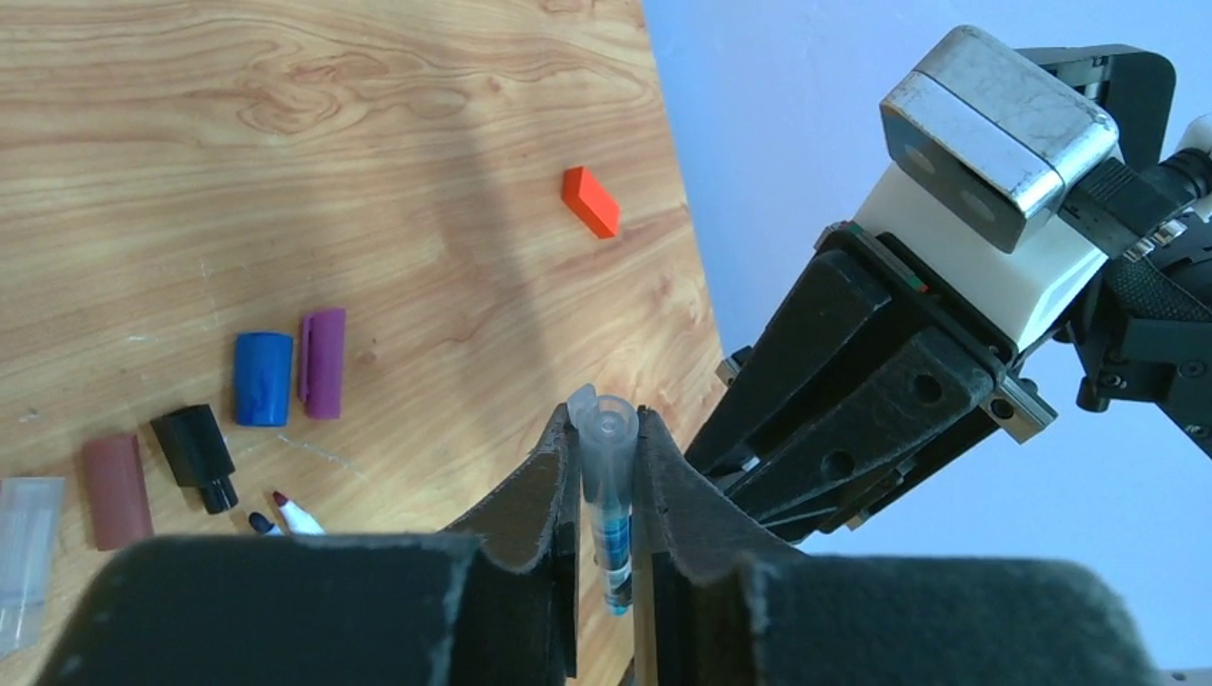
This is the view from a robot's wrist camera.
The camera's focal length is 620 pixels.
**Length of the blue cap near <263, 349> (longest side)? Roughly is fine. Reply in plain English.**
The longest visible dimension of the blue cap near <263, 349> is 3 centimeters.

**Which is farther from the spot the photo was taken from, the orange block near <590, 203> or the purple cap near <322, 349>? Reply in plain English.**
Between the orange block near <590, 203> and the purple cap near <322, 349>, the one lying at greater depth is the orange block.

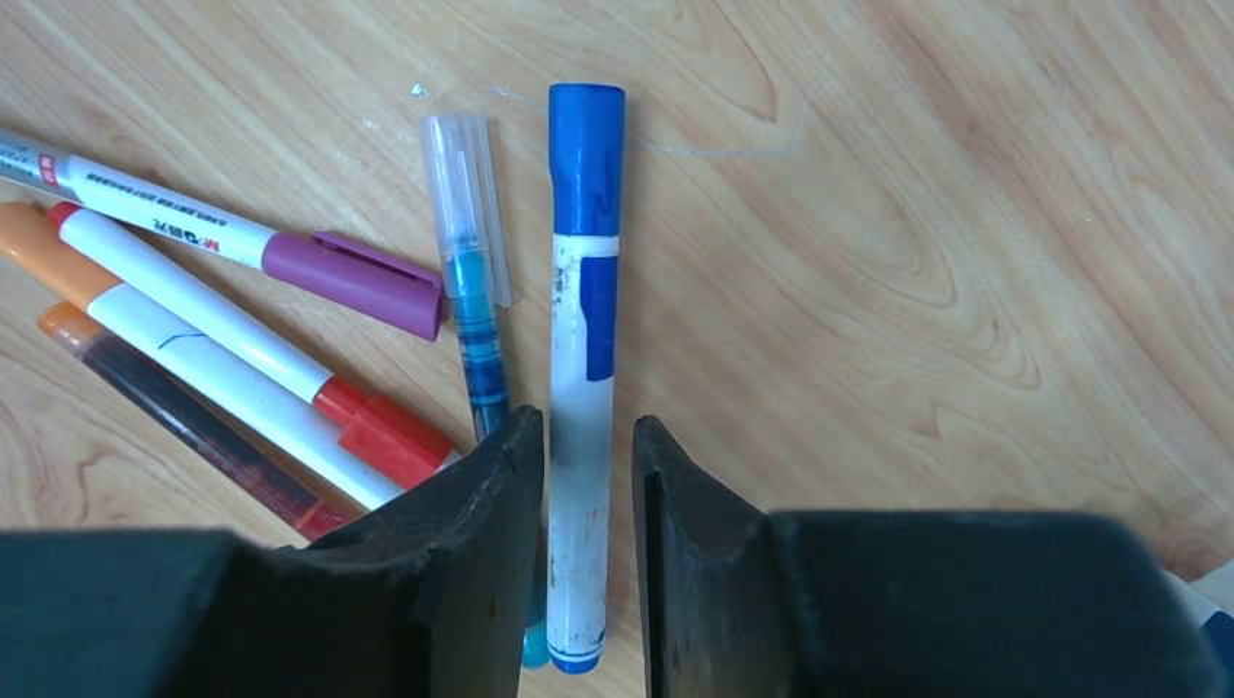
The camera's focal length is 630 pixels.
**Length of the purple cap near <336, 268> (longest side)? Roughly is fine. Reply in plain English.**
The longest visible dimension of the purple cap near <336, 268> is 4 centimeters.

